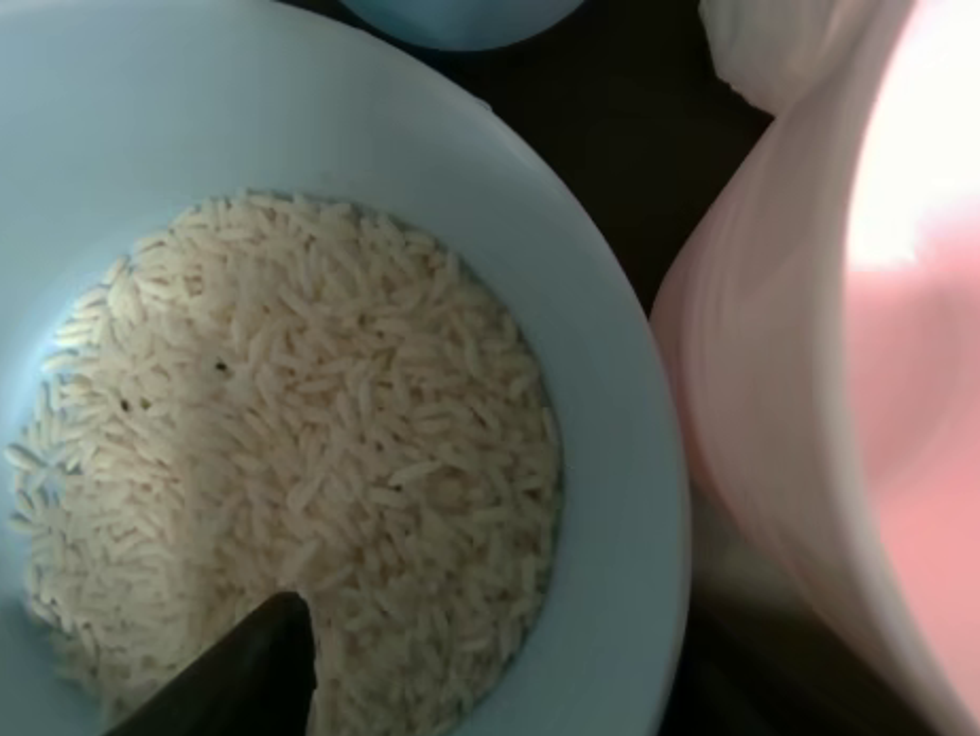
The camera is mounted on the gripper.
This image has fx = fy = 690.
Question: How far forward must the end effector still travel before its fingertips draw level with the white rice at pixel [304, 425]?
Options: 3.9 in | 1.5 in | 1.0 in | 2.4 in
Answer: 1.0 in

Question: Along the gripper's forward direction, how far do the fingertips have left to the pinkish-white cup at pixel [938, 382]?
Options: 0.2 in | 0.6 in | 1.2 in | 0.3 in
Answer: 1.2 in

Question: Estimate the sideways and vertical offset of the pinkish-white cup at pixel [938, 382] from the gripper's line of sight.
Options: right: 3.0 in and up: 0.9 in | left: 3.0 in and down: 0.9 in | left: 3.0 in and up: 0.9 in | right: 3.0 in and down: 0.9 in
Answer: right: 3.0 in and up: 0.9 in

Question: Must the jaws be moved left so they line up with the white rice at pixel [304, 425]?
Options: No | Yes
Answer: Yes

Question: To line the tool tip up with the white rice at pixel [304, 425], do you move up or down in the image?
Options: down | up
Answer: up

